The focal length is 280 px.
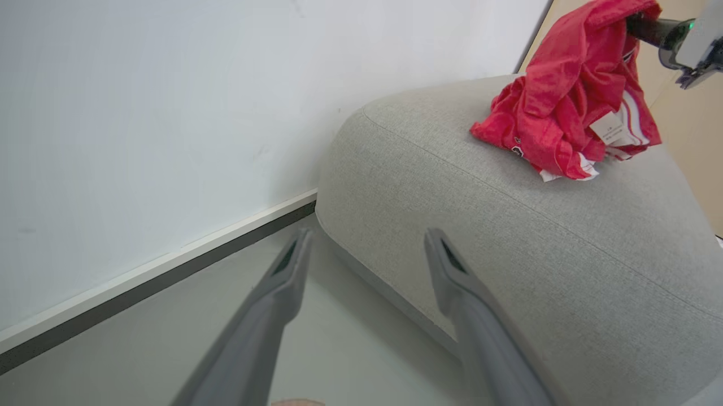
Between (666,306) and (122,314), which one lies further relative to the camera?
(122,314)

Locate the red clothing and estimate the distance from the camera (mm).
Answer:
[558,113], 305 mm

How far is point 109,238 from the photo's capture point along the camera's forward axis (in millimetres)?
367

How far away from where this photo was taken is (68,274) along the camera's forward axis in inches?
13.64

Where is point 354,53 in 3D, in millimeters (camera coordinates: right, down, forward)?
(-14, -313, 523)

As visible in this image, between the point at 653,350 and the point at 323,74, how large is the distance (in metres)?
0.585

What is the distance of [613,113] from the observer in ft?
0.990

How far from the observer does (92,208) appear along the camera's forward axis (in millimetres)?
330

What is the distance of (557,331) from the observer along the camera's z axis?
301 millimetres

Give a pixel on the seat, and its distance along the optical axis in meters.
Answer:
(508, 237), 0.312 meters

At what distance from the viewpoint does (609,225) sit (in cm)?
29.0

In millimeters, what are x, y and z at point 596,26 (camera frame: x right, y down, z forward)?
(248, -200, 274)

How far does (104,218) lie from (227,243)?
0.214 m

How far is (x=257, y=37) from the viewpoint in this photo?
372 millimetres

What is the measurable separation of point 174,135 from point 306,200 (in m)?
0.328

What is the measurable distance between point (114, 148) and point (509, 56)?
1443 millimetres

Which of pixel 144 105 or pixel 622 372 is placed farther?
pixel 144 105

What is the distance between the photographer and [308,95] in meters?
0.499

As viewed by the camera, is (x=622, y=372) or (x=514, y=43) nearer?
(x=622, y=372)
